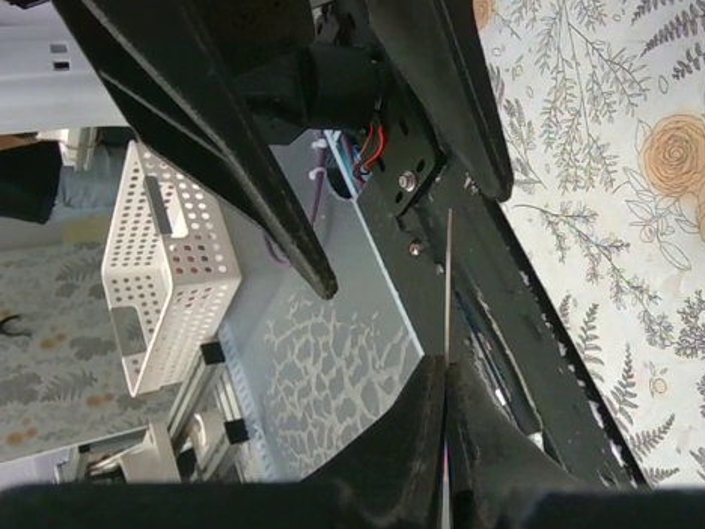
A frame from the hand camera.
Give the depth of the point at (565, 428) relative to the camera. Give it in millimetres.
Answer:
Roughly 371 mm
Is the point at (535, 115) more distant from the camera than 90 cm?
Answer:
No
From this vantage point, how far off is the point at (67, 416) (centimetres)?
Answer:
Roughly 205.7 cm
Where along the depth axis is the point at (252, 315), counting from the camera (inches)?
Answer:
Roughly 30.4 in
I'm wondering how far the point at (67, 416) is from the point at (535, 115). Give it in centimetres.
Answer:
Roughly 200.3 cm
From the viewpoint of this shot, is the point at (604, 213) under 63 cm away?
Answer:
Yes
